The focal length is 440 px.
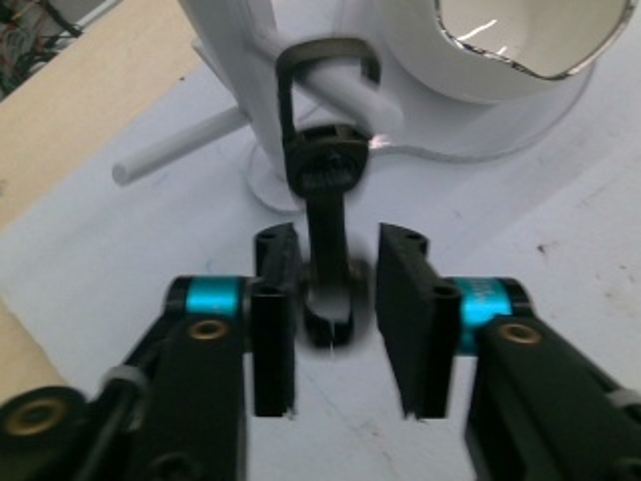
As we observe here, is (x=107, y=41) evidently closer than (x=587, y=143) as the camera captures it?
No

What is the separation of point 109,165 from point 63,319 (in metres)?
0.111

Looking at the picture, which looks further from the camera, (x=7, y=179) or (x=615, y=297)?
(x=7, y=179)

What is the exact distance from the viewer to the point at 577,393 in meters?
0.061

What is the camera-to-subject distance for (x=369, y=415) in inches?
11.11

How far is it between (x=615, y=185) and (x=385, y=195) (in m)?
0.149

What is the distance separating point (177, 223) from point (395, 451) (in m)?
0.207

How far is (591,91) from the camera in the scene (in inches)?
11.71

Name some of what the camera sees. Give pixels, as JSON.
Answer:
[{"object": "slim black utensil", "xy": [327, 201]}]

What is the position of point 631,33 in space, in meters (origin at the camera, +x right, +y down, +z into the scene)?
(0.207, -0.138, 0.300)

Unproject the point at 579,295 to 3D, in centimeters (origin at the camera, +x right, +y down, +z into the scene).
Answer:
(16.6, 3.5, 28.7)

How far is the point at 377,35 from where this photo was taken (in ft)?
0.941

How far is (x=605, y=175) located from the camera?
11.54 inches

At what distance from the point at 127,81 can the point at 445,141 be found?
234mm

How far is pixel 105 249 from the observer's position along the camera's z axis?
29.1 centimetres

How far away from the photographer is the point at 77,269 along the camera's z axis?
0.290 meters

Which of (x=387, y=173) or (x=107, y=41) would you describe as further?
(x=107, y=41)

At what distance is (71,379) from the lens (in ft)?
0.933
